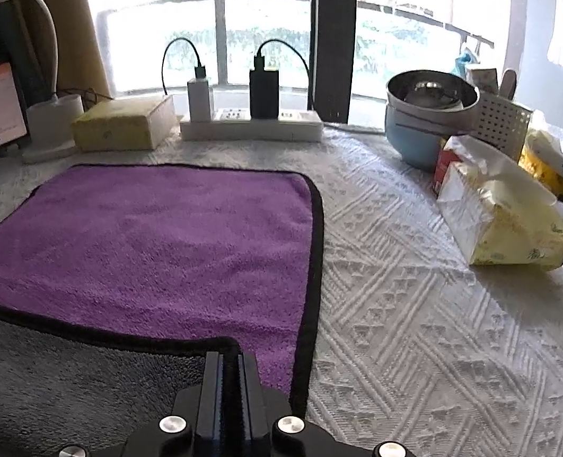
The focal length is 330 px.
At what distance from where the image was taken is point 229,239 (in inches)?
9.05

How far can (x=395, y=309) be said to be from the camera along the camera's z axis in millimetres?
191

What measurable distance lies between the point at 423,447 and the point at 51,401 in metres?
0.18

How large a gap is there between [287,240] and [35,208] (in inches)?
9.71

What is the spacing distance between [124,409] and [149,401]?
12mm

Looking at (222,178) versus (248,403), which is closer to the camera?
(248,403)

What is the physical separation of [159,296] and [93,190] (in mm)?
177

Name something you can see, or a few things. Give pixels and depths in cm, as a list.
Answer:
- towel (152, 245): 21.8 cm
- power strip (252, 122): 41.6 cm
- yellow box (121, 125): 36.2 cm
- desk lamp (46, 108): 37.0 cm

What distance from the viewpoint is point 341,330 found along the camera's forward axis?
0.575 feet

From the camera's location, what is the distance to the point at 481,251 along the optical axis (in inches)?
8.70

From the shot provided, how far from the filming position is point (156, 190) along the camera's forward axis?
288 millimetres

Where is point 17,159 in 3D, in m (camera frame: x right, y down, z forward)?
(-0.402, -0.128, 0.379)

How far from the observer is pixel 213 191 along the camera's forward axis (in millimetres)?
289

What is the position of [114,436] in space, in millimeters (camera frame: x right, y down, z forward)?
(-67, 86, 102)

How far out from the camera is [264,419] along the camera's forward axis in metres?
0.07

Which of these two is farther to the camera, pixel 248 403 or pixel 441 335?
pixel 441 335

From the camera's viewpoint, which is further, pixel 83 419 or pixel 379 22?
pixel 379 22

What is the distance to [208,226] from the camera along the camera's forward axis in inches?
9.50
